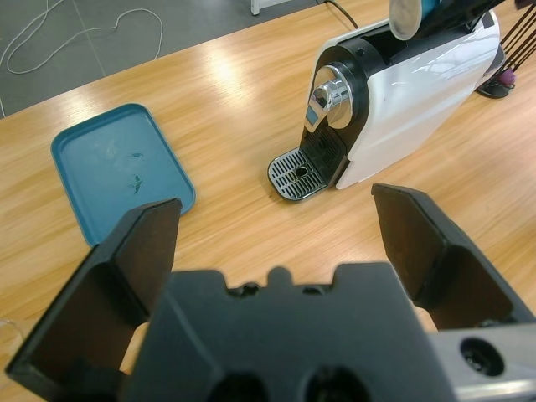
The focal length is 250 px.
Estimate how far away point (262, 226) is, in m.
0.394
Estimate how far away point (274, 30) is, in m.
0.538
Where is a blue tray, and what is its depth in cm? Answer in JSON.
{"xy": [118, 165], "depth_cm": 41.1}
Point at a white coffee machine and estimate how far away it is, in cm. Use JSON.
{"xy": [383, 91], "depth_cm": 23.6}
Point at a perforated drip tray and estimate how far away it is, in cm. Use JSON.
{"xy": [295, 177], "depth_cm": 39.9}
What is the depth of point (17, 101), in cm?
127.7
